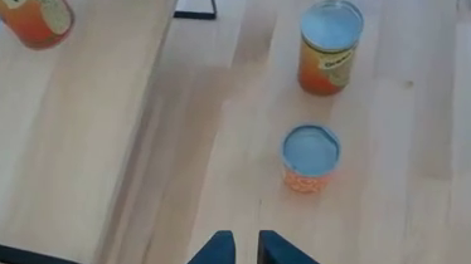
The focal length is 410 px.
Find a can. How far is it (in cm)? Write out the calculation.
Location: (331, 24)
Opposite edges: (327, 94), (333, 0)
Size in pixels = sqrt((333 - 327)^2 + (94 - 0)^2) = 94 px
Actual size ≈ 11.1 cm
Distance from the camera = focal length * actual size / size in pixels = 410 * 11.1 / 94 = 48.4 cm
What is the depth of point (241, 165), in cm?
51.4
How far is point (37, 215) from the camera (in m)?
0.364
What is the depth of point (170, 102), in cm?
56.2
